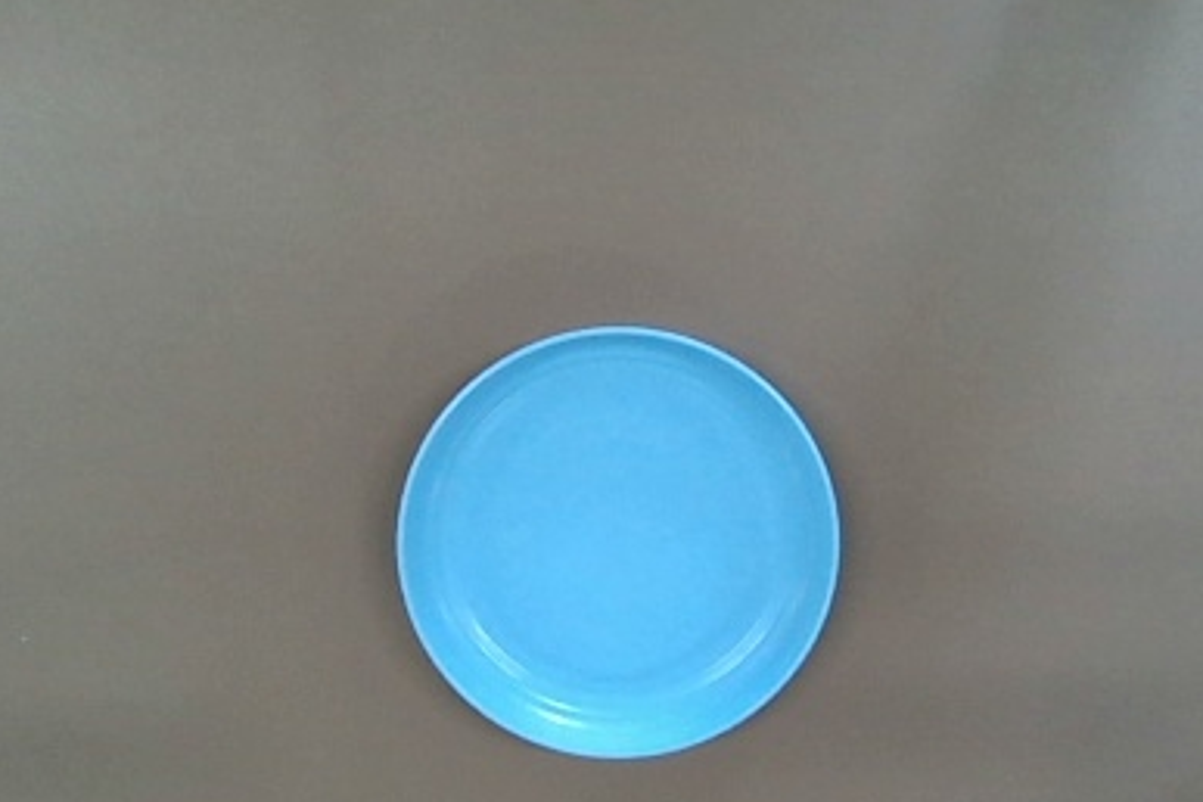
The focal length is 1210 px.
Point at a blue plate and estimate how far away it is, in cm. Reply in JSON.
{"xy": [620, 545], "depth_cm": 55.6}
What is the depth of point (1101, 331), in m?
0.540
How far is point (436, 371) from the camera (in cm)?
54.8
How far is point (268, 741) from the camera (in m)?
0.583
